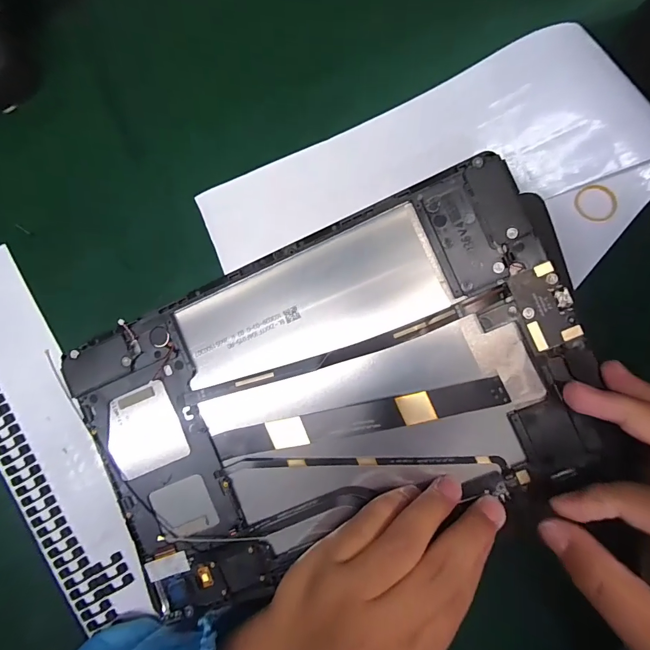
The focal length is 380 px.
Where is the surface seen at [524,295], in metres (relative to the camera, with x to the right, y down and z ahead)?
(0.090, -0.013, 0.170)

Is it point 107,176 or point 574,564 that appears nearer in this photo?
point 574,564

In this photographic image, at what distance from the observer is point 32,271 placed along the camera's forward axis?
240 mm

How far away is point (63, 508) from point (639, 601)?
28.5 cm

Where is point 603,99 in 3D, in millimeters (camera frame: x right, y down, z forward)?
(126, -102, 171)

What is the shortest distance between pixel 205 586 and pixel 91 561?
88mm

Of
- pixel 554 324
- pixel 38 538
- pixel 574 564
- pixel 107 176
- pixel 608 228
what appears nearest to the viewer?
pixel 574 564

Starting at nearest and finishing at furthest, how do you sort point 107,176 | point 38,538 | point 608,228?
point 608,228
point 38,538
point 107,176

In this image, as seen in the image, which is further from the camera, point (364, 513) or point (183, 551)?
point (183, 551)

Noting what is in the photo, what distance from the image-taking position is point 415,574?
0.144 m

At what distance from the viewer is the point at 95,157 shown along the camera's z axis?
28.1cm

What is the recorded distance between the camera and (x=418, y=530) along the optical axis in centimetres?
15.1

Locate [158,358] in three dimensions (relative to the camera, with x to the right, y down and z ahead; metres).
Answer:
(-0.086, 0.017, 0.193)

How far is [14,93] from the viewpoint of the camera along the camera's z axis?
242 mm

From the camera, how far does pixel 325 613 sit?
15.1cm

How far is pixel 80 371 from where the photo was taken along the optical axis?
0.199 meters

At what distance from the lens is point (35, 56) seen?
237 mm

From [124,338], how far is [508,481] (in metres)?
0.200

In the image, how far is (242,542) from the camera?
0.188m

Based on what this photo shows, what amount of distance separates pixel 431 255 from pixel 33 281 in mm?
240

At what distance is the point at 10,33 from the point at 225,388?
9.80 inches

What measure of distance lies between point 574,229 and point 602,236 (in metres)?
0.013

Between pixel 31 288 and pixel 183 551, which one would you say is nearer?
pixel 183 551
